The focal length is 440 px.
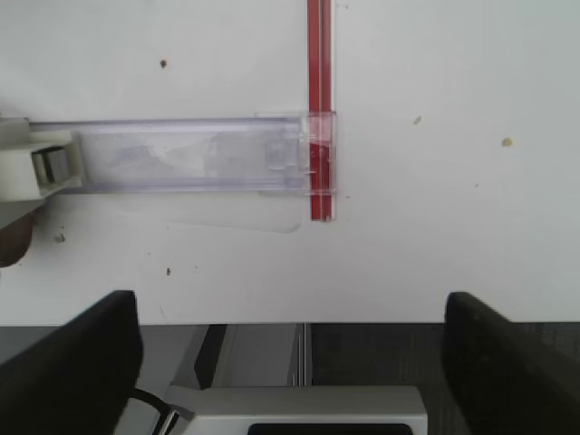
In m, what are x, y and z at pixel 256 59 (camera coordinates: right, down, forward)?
(-0.016, -0.064, 0.197)

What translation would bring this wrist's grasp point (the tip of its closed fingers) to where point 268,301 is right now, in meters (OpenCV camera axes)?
(-0.012, 0.018, 0.110)

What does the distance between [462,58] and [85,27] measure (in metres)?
0.166

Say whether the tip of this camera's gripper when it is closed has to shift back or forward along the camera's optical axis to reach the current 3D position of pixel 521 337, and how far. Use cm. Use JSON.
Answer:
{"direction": "back", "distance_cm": 2.7}

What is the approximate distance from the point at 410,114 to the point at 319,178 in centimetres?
5.0

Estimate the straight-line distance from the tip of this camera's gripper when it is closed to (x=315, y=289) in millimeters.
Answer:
108

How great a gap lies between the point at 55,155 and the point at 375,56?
5.67 inches

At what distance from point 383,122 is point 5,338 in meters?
0.279

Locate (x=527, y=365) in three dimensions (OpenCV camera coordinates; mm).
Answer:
(43, 30, 82)

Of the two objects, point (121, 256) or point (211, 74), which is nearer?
point (211, 74)

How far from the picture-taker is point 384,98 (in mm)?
200

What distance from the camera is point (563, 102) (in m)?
0.199

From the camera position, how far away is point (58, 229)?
22.1 cm

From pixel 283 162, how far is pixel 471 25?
101 millimetres

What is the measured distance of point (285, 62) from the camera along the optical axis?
197 mm

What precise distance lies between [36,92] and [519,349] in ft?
0.700

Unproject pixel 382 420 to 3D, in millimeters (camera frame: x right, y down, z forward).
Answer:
(44, 105, 216)

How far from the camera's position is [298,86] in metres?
0.199

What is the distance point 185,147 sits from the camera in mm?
208

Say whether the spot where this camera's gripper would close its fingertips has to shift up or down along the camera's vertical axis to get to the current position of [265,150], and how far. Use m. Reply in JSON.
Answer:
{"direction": "up", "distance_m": 0.058}

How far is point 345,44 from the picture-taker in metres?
0.195

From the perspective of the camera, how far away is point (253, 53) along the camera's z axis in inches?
7.73

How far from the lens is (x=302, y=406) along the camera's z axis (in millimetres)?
227

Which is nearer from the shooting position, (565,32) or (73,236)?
(565,32)
